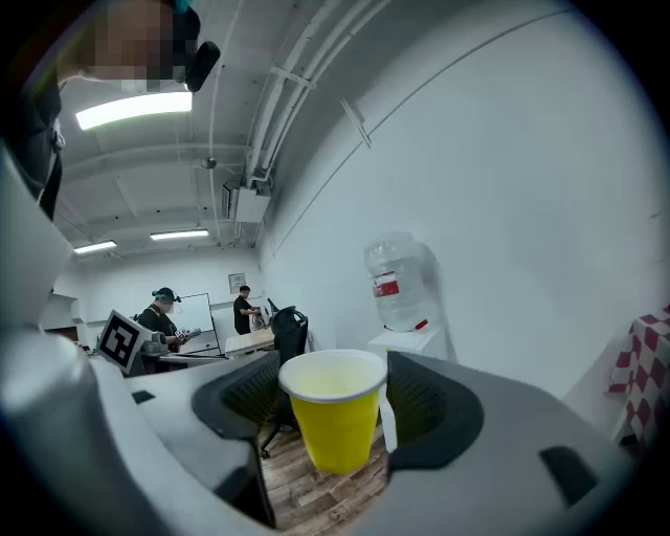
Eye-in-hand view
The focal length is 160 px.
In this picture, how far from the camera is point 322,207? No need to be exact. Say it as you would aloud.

One thousand four hundred fifty-four millimetres

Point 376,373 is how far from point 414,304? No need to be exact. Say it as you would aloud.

Six hundred fifty-three millimetres

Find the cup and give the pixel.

333,408

